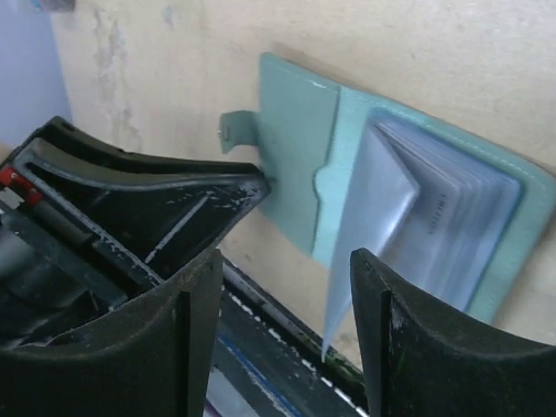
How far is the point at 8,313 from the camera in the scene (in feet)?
0.72

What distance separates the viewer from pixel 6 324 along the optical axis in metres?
0.22

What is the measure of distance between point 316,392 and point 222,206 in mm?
154

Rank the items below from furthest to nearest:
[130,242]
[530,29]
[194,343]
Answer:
[130,242], [530,29], [194,343]

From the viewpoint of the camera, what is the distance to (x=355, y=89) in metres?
0.19

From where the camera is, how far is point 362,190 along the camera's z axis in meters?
0.19

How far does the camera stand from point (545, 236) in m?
0.15

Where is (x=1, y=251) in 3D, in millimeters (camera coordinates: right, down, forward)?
(-137, 21, 215)

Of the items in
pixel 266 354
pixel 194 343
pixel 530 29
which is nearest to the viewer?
pixel 194 343

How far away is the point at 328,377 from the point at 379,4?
0.23m

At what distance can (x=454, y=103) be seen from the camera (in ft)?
0.53

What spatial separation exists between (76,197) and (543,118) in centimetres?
19.8

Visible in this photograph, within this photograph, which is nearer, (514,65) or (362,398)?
(514,65)

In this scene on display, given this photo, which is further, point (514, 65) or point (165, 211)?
point (165, 211)

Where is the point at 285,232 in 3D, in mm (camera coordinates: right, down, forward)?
(5, 15, 273)

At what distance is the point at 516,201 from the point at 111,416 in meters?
0.14

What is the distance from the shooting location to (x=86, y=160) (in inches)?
9.30

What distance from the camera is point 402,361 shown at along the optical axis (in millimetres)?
81

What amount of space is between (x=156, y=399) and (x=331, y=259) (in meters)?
0.17

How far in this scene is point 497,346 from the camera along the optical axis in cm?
6.6

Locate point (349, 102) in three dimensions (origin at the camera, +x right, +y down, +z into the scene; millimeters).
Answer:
(32, -48, 194)

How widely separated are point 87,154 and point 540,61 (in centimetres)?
21.3

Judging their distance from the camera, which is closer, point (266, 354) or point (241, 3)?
point (241, 3)
